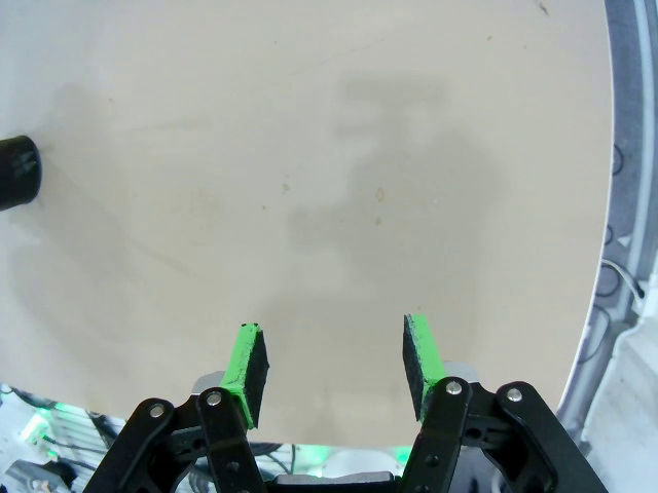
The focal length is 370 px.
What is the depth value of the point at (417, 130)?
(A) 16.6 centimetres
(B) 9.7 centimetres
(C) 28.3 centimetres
(C) 28.3 centimetres
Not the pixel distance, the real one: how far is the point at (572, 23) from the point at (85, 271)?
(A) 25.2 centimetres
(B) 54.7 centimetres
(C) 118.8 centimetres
(B) 54.7 centimetres
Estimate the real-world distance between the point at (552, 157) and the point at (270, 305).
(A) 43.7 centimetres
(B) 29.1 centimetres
(B) 29.1 centimetres
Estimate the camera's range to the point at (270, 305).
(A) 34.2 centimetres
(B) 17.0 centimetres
(A) 34.2 centimetres
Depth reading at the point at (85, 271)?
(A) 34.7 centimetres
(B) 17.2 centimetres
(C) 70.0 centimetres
(A) 34.7 centimetres
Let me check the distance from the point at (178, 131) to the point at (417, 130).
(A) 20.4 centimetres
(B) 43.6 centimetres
(A) 20.4 centimetres
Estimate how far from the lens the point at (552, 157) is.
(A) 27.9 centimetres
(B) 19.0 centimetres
(A) 27.9 centimetres
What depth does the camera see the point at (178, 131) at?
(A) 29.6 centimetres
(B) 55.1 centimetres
(A) 29.6 centimetres
